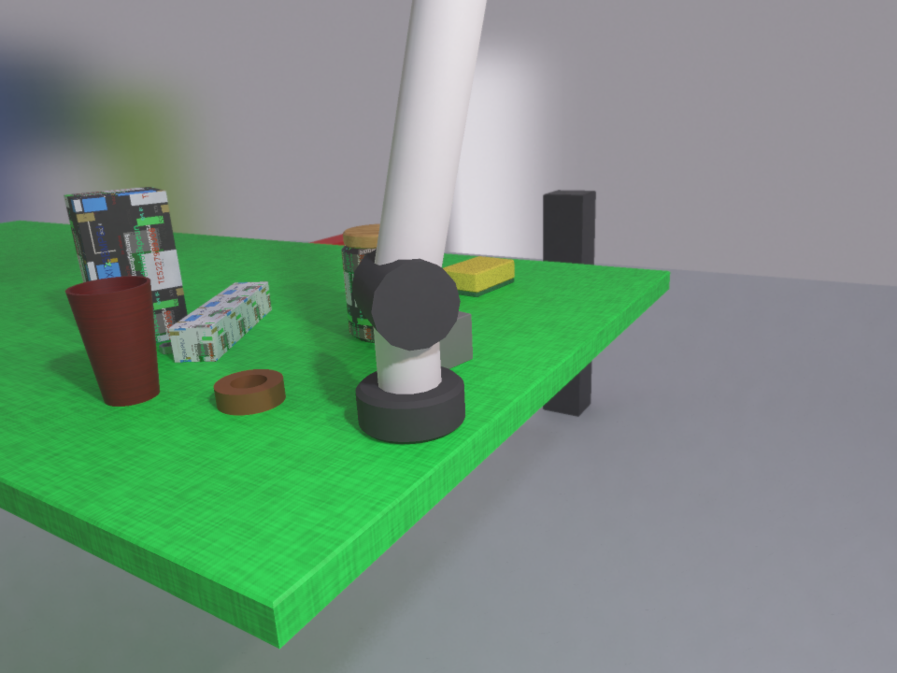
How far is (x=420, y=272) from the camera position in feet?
1.547

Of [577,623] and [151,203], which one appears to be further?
[577,623]

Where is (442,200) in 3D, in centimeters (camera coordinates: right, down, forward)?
(-0.4, -9.6, 47.5)

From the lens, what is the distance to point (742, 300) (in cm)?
401.1

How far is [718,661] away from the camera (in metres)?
1.446

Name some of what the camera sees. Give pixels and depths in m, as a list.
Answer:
- box (220, 322): 0.713 m

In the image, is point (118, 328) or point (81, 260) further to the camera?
point (81, 260)

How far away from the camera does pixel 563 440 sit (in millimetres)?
2433

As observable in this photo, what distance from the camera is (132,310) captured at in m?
0.576

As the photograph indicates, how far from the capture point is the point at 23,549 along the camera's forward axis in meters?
1.952

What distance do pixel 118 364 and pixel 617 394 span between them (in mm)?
2433

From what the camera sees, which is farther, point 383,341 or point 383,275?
point 383,341

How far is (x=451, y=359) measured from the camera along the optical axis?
0.649 metres

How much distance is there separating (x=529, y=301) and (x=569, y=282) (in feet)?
0.361

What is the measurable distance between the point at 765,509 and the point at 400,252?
6.122ft

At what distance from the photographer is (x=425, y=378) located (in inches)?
20.04

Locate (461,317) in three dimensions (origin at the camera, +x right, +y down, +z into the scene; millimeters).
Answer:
(12, -19, 648)

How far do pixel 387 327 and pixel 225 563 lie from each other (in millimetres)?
185
